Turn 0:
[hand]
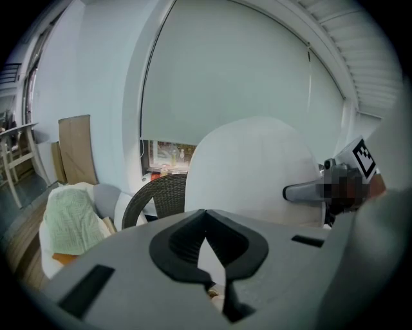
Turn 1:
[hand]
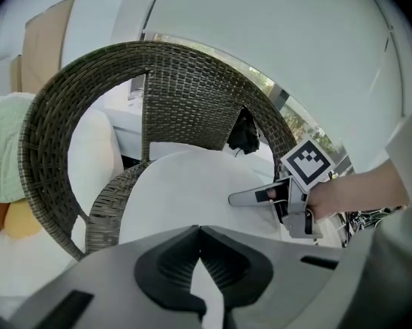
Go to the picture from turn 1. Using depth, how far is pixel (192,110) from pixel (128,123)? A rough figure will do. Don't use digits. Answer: thirty-nine centimetres
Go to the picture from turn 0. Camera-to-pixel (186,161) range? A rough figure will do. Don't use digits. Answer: one hundred twenty-eight centimetres
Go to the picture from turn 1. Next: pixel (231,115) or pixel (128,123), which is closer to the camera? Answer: pixel (231,115)
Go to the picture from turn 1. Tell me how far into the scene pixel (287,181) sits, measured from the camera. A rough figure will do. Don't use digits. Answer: sixteen centimetres
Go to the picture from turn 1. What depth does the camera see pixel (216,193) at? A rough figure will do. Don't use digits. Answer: twenty-two centimetres
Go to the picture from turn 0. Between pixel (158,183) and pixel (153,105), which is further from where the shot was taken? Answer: pixel (153,105)
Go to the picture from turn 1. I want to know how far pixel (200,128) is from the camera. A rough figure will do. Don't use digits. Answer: thirty-three centimetres
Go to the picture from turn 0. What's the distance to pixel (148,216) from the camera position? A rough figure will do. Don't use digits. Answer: eighty-one centimetres
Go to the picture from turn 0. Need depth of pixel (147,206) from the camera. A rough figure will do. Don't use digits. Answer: seventy-six centimetres
